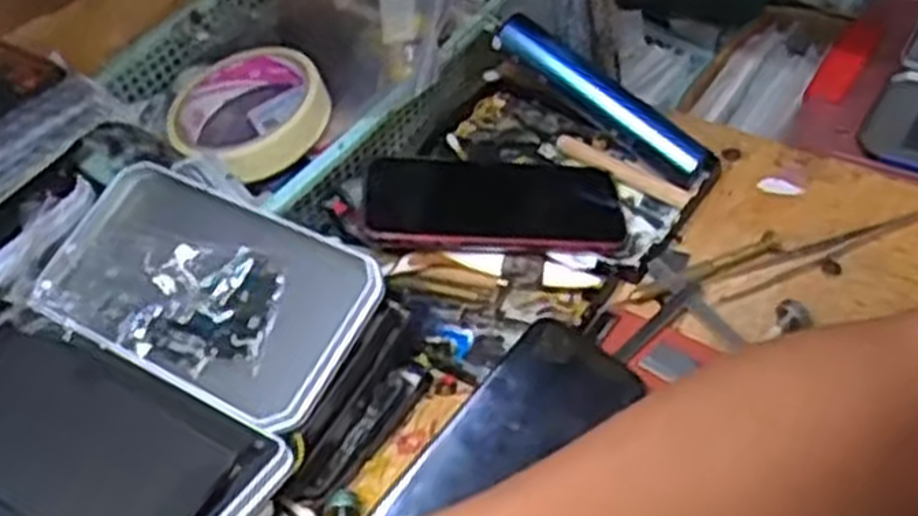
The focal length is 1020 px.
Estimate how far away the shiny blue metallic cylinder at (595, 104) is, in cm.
63.9
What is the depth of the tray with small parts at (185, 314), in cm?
51.2
